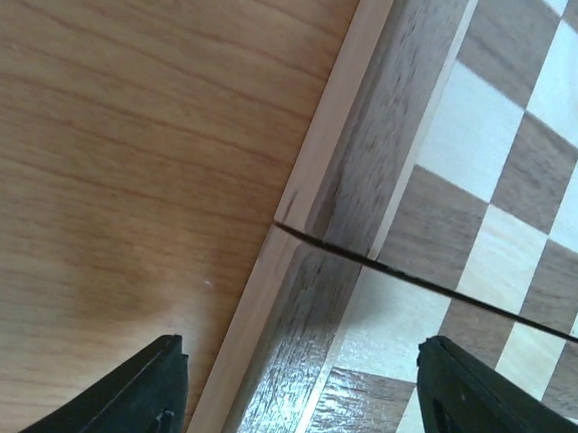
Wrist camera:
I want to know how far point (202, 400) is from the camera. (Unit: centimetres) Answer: Estimated at 11.5 cm.
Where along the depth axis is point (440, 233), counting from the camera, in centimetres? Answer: About 11.1 cm.
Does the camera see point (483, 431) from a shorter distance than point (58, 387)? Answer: Yep.
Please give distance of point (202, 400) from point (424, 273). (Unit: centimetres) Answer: Best guess: 7.5 cm.
